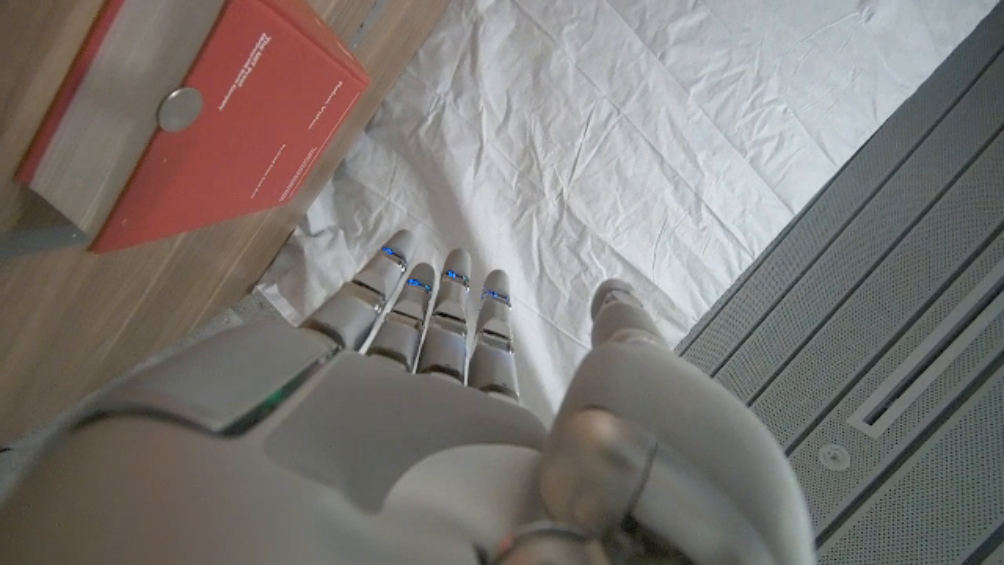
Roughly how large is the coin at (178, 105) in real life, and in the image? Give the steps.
Real size ≈ 2.0 cm
Endpoints: (178, 88), (178, 131)
Apparent size = 131 - 88 = 43 px
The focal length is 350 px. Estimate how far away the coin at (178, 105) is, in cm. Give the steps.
Depth = focal length · real size / apparent size = 350 · 2.0 / 43 = 16.3 cm
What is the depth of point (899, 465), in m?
0.977
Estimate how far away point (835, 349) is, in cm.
122.2
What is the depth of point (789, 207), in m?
0.803
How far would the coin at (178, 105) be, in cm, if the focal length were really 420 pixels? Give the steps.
Depth = focal length · real size / apparent size = 420 · 2.0 / 43 = 19.5 cm
